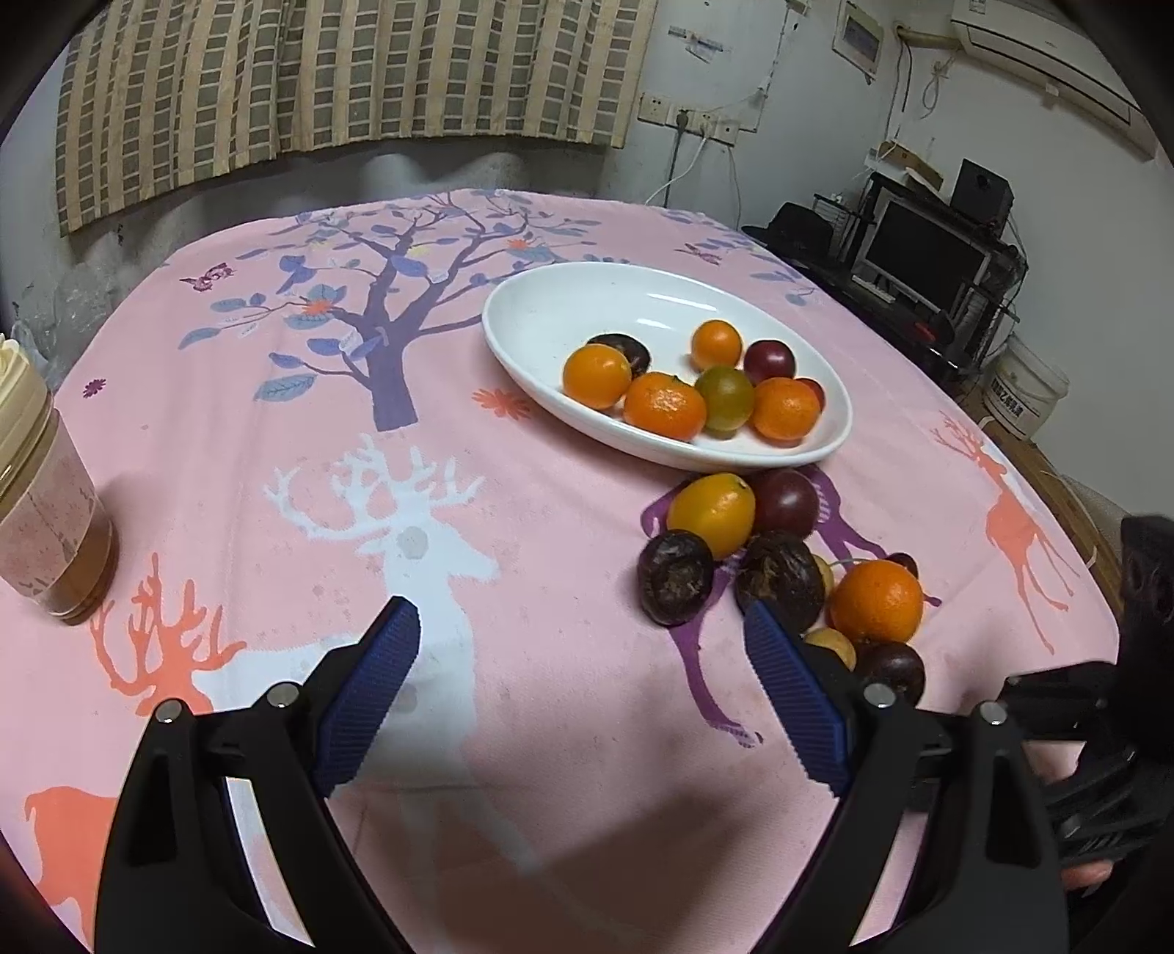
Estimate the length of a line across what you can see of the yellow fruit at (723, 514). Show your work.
Actual size ≈ 3.4 cm
Endpoints: (683, 489), (750, 532)
Size in the image = sqrt((750 - 683)^2 + (532 - 489)^2) = 80 px
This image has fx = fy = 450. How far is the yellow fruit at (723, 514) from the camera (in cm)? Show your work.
Depth = focal length * actual size / size in the image = 450 * 3.4 / 80 = 19.1 cm
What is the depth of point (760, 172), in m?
1.110
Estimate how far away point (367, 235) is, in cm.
41.3
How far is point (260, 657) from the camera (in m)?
0.129
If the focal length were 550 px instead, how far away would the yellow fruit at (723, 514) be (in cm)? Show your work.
Depth = focal length * actual size / size in the image = 550 * 3.4 / 80 = 23.4 cm
